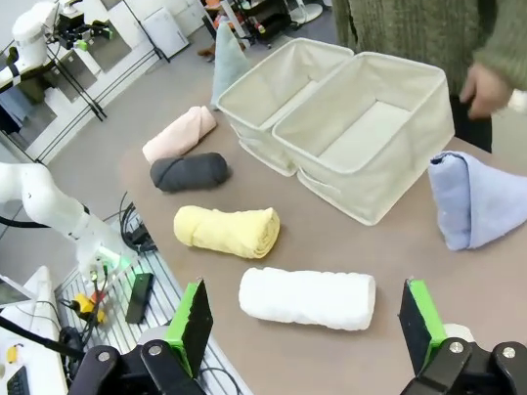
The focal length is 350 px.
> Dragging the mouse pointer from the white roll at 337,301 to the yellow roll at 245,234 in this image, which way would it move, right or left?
left
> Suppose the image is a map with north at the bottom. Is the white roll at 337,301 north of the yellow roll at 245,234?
yes
